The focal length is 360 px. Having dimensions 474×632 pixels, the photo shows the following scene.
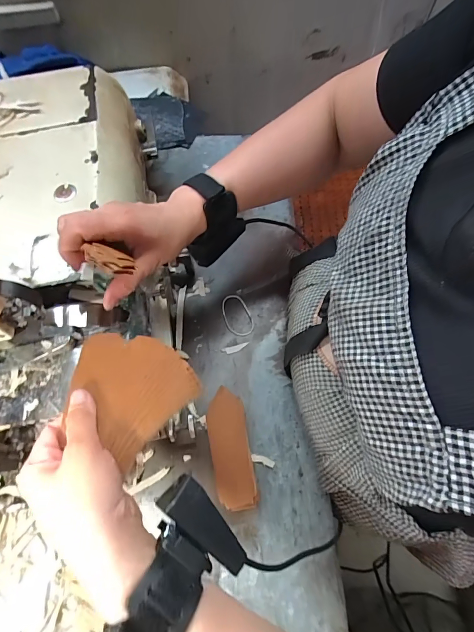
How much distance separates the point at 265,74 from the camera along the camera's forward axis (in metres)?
0.68

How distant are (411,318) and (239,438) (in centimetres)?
26.3

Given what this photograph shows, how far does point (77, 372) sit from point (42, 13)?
0.58 m

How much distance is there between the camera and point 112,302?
0.32 metres

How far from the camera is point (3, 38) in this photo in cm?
57.4

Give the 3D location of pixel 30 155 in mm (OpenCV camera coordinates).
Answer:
(-237, -184, 407)

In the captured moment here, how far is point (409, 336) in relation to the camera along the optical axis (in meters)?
0.20

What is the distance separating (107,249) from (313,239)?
0.53 m

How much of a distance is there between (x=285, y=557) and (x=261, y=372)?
0.20m

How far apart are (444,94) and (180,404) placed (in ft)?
0.89

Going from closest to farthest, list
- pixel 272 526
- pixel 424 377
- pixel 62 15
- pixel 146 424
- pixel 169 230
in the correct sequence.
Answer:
pixel 424 377 < pixel 146 424 < pixel 169 230 < pixel 272 526 < pixel 62 15

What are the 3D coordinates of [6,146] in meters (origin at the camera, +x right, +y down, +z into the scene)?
(-0.268, -0.197, 0.413)

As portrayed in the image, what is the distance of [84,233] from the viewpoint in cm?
28.5

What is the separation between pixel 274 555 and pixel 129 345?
265mm

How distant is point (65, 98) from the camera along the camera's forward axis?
1.460 feet

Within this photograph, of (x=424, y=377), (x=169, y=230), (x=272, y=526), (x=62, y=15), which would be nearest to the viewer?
(x=424, y=377)

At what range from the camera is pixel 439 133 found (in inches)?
8.33

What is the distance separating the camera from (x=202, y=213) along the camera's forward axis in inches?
13.63

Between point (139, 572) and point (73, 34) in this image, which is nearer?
point (139, 572)

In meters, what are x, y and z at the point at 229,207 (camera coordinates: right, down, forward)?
(-0.007, -0.112, 0.368)

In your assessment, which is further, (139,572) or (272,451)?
(272,451)

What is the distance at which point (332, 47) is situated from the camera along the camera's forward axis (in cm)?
64.7

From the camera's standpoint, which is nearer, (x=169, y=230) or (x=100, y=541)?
(x=100, y=541)
